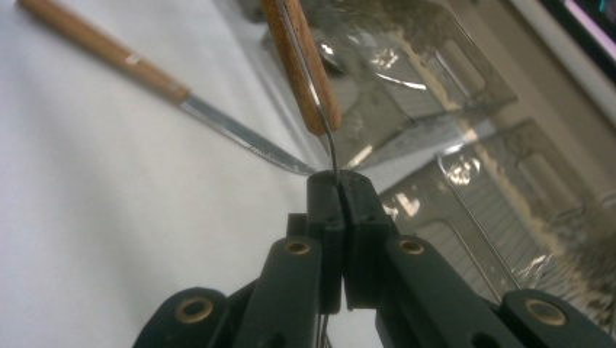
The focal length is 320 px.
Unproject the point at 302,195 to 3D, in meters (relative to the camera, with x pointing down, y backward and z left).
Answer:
(0.015, -0.228, 0.003)

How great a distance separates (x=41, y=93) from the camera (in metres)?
0.166

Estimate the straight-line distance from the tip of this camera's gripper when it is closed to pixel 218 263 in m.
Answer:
0.093

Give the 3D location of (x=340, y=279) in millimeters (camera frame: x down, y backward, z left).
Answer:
(26, -78, -8)

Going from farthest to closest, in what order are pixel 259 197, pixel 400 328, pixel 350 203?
pixel 259 197 → pixel 350 203 → pixel 400 328

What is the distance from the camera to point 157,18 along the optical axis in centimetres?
23.7

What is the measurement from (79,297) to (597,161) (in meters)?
1.784

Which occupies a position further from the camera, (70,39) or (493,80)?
(493,80)

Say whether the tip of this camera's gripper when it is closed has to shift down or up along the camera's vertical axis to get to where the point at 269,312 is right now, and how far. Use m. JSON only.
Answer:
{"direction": "down", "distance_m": 0.016}

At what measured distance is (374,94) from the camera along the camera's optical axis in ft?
0.697

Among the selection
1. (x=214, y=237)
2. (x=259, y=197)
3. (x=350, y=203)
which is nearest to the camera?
(x=350, y=203)

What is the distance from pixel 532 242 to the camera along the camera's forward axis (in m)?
0.376

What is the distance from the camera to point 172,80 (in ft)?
0.661

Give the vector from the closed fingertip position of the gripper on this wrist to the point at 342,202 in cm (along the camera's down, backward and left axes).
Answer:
(0.1, 2.2, -0.1)

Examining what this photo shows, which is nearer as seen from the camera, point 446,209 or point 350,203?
point 350,203

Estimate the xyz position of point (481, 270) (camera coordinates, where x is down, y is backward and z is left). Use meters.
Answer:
(0.057, -0.184, -0.102)

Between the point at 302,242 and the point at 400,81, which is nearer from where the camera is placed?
the point at 302,242

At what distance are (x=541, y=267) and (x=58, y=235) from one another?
44.4cm

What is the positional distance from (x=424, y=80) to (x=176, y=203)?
0.388 meters

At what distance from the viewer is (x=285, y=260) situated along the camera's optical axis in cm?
6.5

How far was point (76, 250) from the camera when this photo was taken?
14.1 centimetres

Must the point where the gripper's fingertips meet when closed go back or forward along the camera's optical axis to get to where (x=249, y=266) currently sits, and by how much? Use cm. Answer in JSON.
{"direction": "forward", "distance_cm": 6.8}

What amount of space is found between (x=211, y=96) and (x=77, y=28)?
83 millimetres

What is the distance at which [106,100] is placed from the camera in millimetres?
183

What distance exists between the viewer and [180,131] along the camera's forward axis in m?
0.200

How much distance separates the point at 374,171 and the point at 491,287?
0.432 feet
